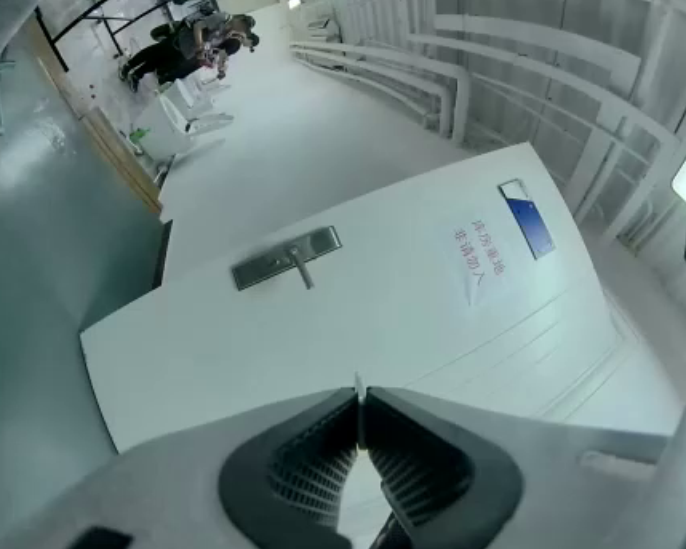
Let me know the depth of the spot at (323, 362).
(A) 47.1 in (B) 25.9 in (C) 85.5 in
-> B
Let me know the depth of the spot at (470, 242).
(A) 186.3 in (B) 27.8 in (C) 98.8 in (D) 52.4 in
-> B
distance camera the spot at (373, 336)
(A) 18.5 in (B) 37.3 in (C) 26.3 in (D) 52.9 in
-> C
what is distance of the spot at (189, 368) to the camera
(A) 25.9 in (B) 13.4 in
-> A
